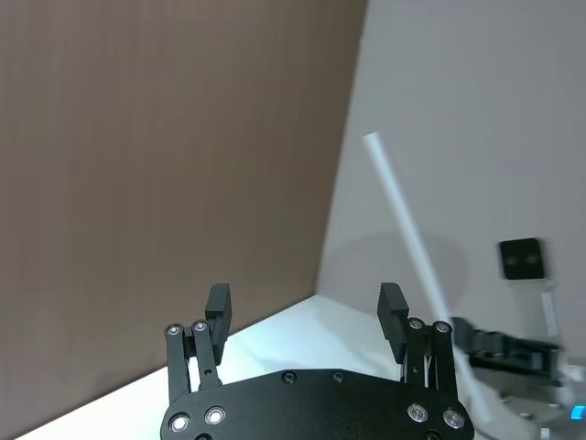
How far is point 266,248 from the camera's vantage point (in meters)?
0.74

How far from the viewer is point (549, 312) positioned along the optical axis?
0.34m

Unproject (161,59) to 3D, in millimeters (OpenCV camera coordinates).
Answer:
(-160, -199, 438)

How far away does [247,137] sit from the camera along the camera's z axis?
0.60m

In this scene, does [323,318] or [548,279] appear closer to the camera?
[548,279]

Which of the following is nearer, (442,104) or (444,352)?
(444,352)

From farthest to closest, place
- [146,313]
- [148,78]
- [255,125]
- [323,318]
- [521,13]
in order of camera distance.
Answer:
[323,318], [521,13], [255,125], [146,313], [148,78]

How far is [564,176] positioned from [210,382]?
2.427 ft

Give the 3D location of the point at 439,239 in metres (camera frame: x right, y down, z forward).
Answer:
(0.325, 0.039, 0.791)

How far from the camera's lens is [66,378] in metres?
0.44

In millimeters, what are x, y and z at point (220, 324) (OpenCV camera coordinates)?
(-32, 46, 161)

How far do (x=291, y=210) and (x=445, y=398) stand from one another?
0.66 meters

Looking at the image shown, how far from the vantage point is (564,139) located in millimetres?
637

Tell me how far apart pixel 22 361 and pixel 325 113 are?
2.211 ft

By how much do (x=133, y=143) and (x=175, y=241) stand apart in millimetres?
157

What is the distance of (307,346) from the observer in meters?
0.70

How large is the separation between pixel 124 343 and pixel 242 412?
445 millimetres

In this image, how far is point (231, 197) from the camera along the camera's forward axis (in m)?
0.61

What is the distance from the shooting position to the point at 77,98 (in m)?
0.37

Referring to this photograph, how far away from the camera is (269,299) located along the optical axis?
0.79m

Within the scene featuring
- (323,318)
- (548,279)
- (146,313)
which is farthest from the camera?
(323,318)

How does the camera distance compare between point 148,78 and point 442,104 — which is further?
point 442,104

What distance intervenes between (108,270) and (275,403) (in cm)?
39.6
